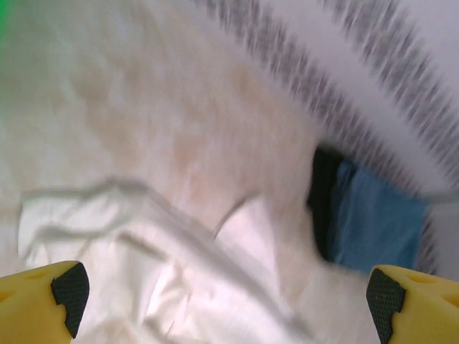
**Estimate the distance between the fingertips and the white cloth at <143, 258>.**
24.1 centimeters

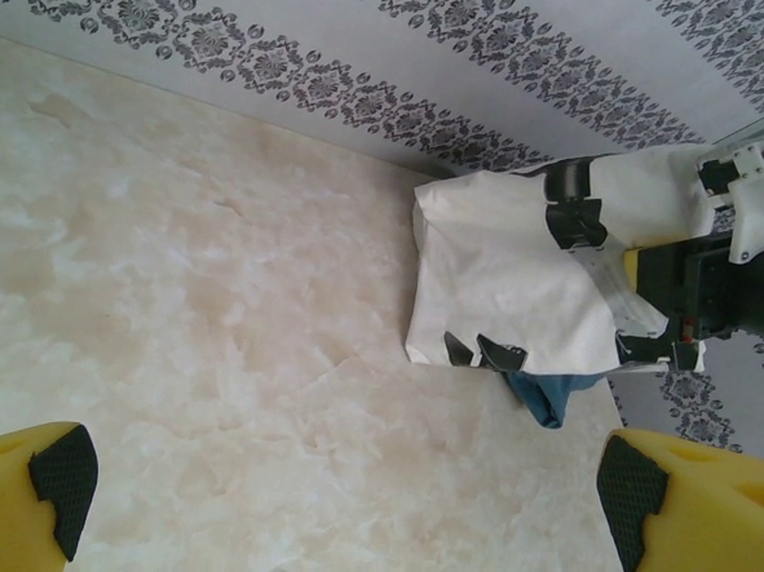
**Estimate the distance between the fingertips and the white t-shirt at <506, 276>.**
41.9 centimeters

